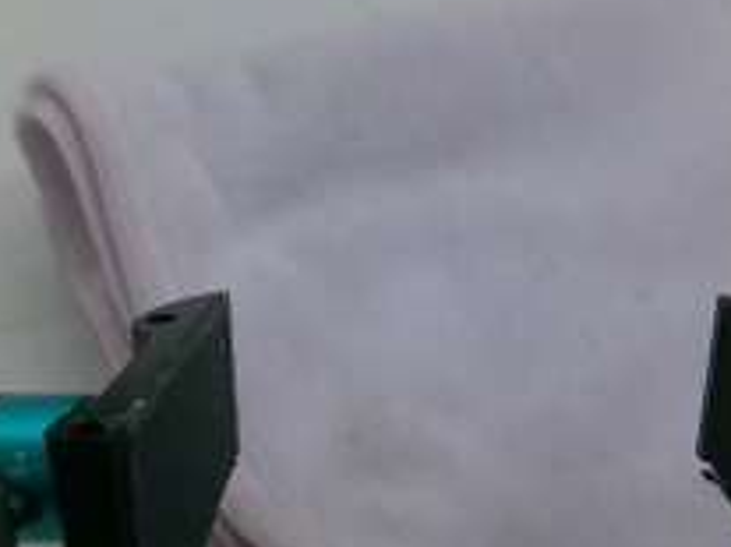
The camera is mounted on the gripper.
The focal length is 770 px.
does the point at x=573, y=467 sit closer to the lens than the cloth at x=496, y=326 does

Yep.

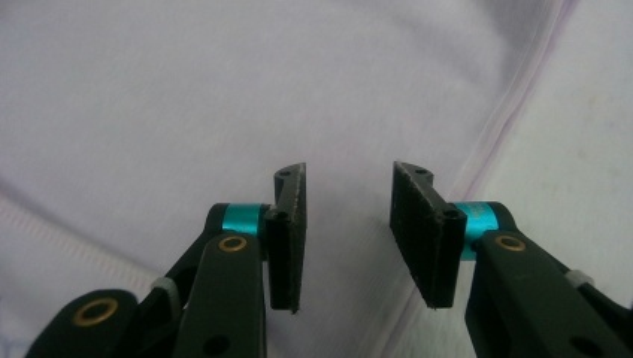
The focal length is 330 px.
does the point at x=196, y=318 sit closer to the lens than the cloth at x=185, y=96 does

Yep.

